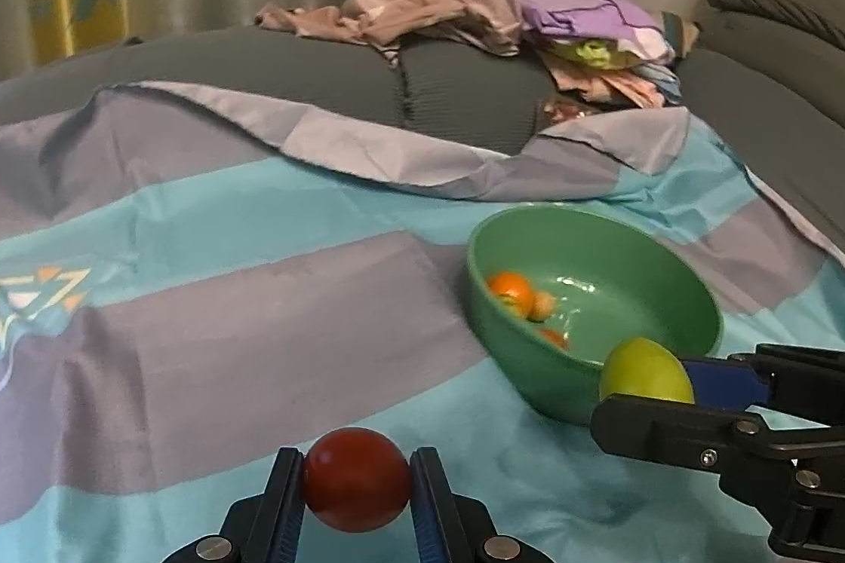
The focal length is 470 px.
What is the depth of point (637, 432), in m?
0.115
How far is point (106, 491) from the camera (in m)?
0.238
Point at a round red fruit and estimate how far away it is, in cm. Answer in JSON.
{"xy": [359, 478], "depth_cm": 10.6}
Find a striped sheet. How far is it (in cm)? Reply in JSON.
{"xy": [137, 352], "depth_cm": 32.0}
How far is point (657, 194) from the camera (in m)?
0.584
